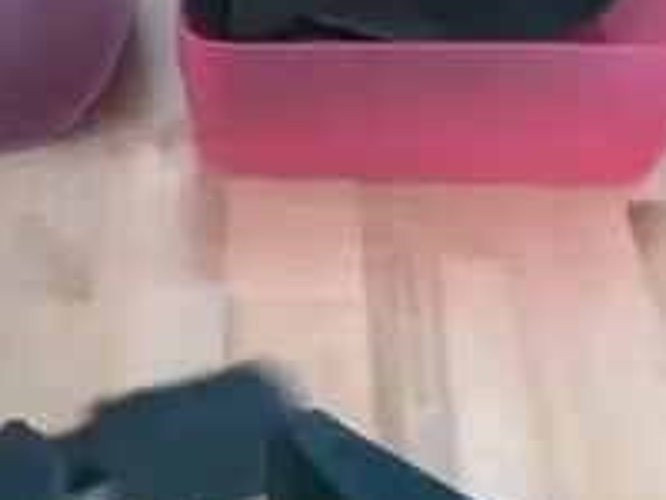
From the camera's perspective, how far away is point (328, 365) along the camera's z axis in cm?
36.5

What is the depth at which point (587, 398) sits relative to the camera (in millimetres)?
368

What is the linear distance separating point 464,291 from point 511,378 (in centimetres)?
3.7

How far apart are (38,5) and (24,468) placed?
0.366m

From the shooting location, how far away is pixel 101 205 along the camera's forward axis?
0.407 meters

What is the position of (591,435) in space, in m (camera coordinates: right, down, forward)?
(0.075, 0.056, 0.358)

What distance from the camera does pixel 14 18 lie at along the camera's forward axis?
16.39 inches

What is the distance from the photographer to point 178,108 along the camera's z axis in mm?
447

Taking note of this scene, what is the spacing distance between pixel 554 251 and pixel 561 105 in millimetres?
52

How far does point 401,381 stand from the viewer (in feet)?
1.193

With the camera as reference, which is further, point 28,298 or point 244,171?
point 244,171

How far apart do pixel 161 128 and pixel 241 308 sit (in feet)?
0.325

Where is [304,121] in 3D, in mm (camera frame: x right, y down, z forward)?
(-12, -46, 397)

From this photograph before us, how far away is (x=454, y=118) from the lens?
0.399m

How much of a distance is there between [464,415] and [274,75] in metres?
0.128

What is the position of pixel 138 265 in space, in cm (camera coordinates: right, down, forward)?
(-7.0, 0.5, 38.7)

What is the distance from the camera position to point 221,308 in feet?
1.238

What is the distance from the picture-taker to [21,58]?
41.3 centimetres

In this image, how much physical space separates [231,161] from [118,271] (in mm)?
64
